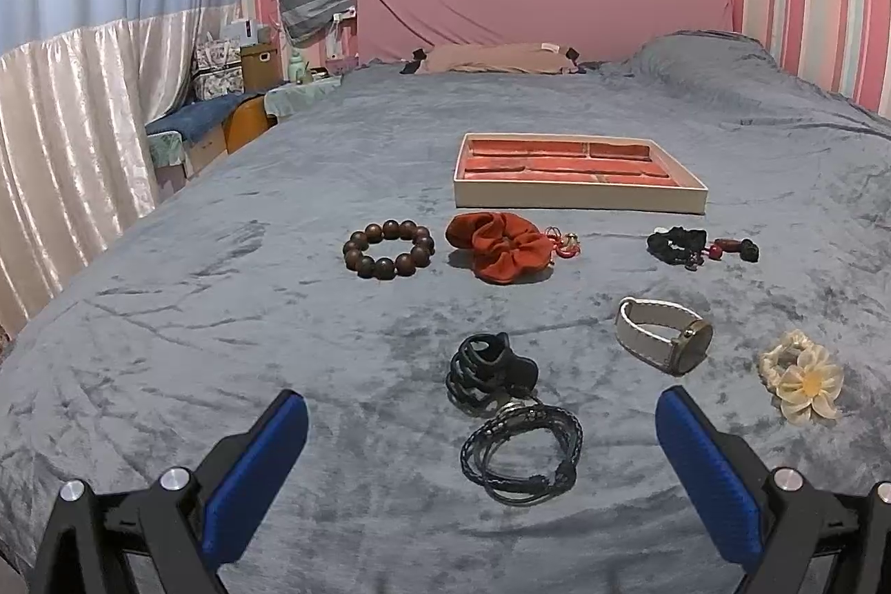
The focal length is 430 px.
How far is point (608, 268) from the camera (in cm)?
39.8
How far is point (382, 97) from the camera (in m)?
1.167
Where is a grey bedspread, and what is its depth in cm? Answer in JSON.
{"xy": [383, 579], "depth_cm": 16.3}
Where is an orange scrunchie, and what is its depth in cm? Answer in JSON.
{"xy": [510, 246], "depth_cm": 38.9}
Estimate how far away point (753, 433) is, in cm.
22.5
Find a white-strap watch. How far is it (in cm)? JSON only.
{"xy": [675, 355], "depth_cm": 27.9}
